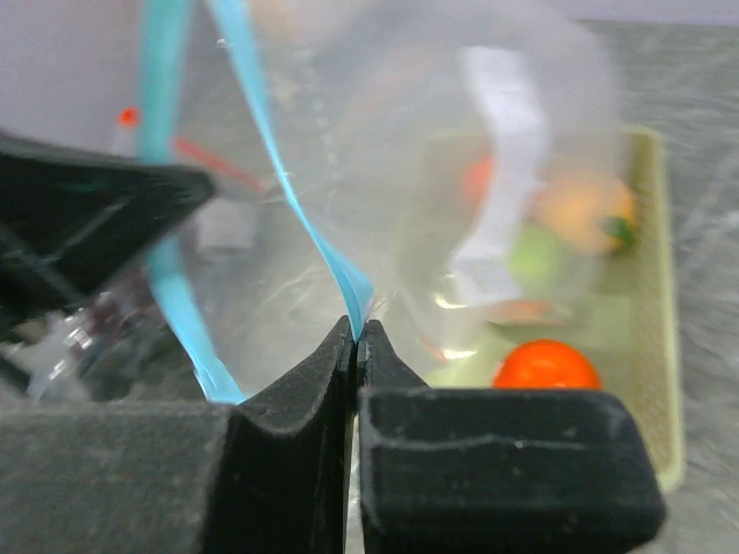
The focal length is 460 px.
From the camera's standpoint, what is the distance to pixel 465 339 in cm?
41.9

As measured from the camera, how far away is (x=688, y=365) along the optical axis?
1.193 ft

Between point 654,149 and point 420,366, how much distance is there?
0.27 m

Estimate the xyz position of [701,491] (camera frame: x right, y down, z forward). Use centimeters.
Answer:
(23.1, 15.6, 32.1)

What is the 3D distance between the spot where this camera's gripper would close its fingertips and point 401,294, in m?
0.32

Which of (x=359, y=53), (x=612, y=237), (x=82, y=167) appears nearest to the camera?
(x=82, y=167)

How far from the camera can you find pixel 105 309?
0.40 m

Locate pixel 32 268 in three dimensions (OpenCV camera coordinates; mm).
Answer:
(-127, -2, 165)

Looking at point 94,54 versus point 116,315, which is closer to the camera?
point 116,315

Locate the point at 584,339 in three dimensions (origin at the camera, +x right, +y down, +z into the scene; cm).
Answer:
(17.9, 5.7, 39.2)

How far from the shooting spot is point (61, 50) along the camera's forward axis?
57.7 centimetres

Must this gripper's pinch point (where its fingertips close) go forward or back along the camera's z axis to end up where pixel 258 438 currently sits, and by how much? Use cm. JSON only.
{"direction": "back", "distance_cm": 11.0}

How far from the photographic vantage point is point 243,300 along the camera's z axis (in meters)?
0.51

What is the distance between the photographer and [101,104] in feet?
2.08

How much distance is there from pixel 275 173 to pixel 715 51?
54.1cm

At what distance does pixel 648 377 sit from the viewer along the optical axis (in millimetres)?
328

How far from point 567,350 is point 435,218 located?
208 millimetres

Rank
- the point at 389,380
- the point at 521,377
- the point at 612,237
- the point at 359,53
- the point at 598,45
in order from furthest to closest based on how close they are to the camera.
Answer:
the point at 359,53 → the point at 598,45 → the point at 612,237 → the point at 521,377 → the point at 389,380

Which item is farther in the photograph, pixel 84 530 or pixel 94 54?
pixel 94 54

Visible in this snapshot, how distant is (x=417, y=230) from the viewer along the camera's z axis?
495 mm

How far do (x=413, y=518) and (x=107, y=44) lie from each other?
2.547ft

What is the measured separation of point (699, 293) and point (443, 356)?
227 mm

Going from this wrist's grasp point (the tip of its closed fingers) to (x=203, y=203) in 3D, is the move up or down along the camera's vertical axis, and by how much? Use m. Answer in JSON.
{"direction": "up", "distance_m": 0.050}

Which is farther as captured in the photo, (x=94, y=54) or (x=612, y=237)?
(x=94, y=54)

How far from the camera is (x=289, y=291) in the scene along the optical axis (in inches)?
19.76

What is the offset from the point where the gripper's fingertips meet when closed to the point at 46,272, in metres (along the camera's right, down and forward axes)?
(-0.121, -0.017, 0.019)

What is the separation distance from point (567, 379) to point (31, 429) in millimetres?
341
